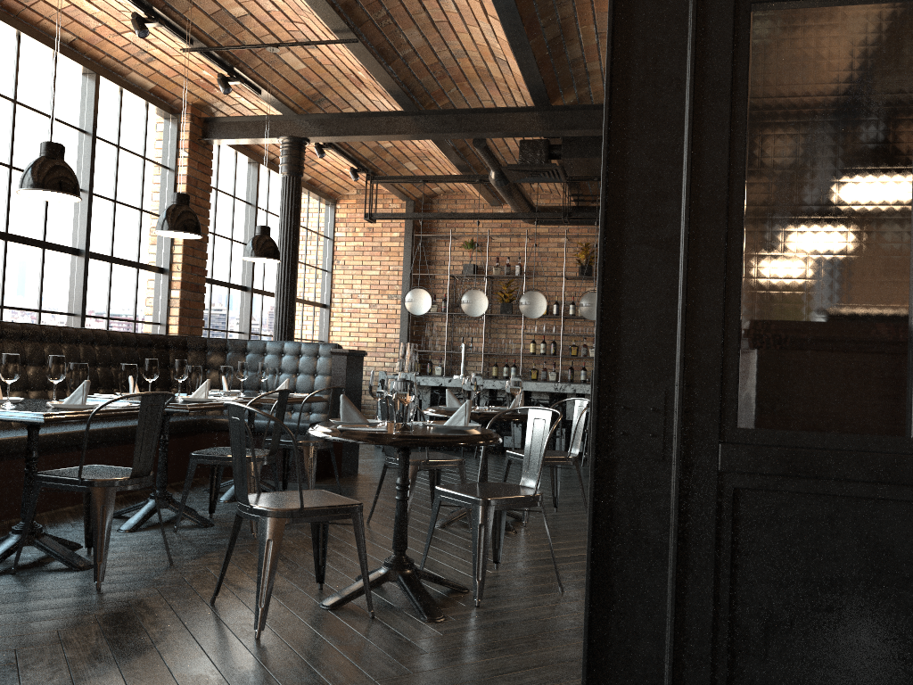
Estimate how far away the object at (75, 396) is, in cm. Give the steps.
Endpoints: (47, 406), (90, 381)
Actual size ≈ 24.1 cm
Size in the image = √((90 − 47)² + (406 − 381)²) = 50 px
Focal length ≈ 790 px
Depth = focal length × actual size ÷ size in the image = 790 × 24.1 ÷ 50 = 380.8 cm
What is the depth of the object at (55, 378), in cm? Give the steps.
Endpoints: (55, 354), (55, 401)
Actual size ≈ 23.5 cm
Size in the image = 401 − 354 = 47 px
Depth = focal length × actual size ÷ size in the image = 790 × 23.5 ÷ 47 = 395.0 cm
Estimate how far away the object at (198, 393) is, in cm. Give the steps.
Endpoints: (181, 400), (210, 380)
Actual size ≈ 21.9 cm
Size in the image = √((210 − 181)² + (400 − 380)²) = 35 px
Depth = focal length × actual size ÷ size in the image = 790 × 21.9 ÷ 35 = 494.3 cm
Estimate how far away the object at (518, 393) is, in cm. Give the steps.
Endpoints: (516, 376), (516, 408)
Actual size ≈ 20.8 cm
Size in the image = 408 − 376 = 32 px
Depth = focal length × actual size ÷ size in the image = 790 × 20.8 ÷ 32 = 513.5 cm
